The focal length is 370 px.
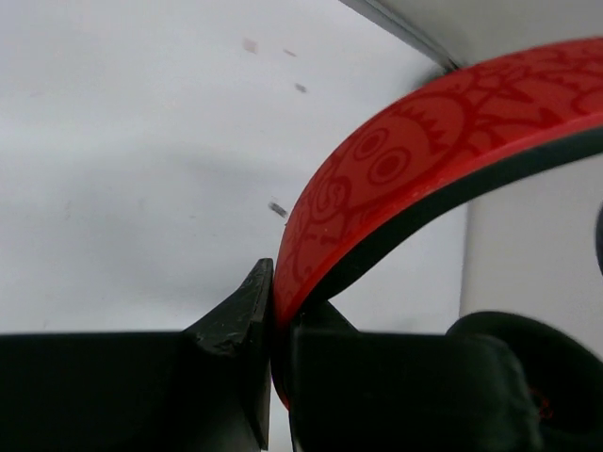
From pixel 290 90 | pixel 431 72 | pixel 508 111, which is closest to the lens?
pixel 508 111

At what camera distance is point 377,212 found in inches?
2.83

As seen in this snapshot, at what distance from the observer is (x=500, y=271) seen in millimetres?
808

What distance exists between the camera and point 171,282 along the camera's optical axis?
0.40m

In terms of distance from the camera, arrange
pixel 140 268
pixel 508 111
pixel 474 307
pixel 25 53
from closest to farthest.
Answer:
pixel 508 111 < pixel 25 53 < pixel 140 268 < pixel 474 307

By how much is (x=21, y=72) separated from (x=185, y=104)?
141 mm

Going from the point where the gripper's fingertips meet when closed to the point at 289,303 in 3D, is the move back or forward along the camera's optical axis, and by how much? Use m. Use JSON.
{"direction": "back", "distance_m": 0.062}

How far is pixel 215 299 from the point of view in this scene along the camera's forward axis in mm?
435

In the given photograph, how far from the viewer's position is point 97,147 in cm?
34.0

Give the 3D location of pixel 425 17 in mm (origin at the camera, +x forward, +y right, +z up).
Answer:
(653, 221, 378)

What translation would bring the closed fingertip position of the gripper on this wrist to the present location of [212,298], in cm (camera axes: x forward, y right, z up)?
(28.2, -9.8, -6.4)

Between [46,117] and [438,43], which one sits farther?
[438,43]

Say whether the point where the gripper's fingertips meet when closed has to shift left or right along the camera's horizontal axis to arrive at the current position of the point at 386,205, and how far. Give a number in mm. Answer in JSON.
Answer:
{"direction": "right", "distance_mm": 22}

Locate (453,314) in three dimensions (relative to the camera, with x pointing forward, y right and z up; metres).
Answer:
(0.862, 0.356, -0.200)

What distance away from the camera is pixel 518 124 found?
6.4 centimetres

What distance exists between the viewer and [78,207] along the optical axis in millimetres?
333

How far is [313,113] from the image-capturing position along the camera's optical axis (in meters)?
0.52

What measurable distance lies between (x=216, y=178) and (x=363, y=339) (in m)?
0.41

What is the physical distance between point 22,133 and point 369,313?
0.54 metres

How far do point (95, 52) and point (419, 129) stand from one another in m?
0.36

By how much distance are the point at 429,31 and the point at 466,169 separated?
2.504ft

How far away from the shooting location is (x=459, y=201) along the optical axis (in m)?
0.07

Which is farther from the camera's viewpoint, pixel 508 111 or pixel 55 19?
pixel 55 19

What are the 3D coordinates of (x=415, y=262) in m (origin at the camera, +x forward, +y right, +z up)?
(0.731, 0.224, -0.065)

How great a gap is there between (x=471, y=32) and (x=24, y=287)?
794mm

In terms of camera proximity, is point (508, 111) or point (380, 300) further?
point (380, 300)

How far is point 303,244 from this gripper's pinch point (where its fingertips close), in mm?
63
